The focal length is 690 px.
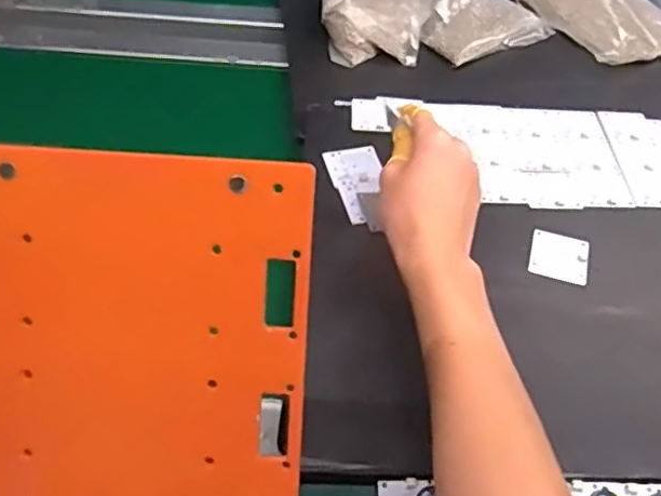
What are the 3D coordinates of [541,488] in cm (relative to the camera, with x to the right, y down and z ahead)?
(9.2, 10.5, 30.1)

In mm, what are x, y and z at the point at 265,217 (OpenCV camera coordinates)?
(-28, -13, 296)

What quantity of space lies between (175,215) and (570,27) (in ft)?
2.04

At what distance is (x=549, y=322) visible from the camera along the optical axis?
0.51 metres

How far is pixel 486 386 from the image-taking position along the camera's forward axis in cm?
34.6

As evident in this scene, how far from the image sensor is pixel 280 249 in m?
0.30

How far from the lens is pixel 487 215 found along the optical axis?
0.57 m

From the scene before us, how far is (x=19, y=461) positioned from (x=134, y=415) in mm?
54

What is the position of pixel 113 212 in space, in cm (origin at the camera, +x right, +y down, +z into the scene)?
(-9.1, -1.5, 29.4)

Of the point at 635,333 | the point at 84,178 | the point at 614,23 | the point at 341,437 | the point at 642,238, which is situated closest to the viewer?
the point at 84,178

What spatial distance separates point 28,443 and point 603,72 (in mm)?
635

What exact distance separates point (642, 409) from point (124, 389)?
1.115 ft

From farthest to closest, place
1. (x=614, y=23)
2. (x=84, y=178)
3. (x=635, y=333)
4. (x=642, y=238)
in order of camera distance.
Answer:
(x=614, y=23) → (x=642, y=238) → (x=635, y=333) → (x=84, y=178)

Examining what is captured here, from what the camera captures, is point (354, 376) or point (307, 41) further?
point (307, 41)

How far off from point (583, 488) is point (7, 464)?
0.32 metres

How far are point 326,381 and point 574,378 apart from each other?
0.17 m

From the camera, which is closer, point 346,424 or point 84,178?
point 84,178

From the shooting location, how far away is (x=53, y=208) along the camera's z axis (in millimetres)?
295

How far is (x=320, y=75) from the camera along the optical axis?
713 millimetres

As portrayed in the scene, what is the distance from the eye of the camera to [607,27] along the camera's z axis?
2.432ft

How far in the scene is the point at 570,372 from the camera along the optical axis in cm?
48.0

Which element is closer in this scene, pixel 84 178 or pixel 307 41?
pixel 84 178

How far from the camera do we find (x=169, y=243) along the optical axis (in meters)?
0.30
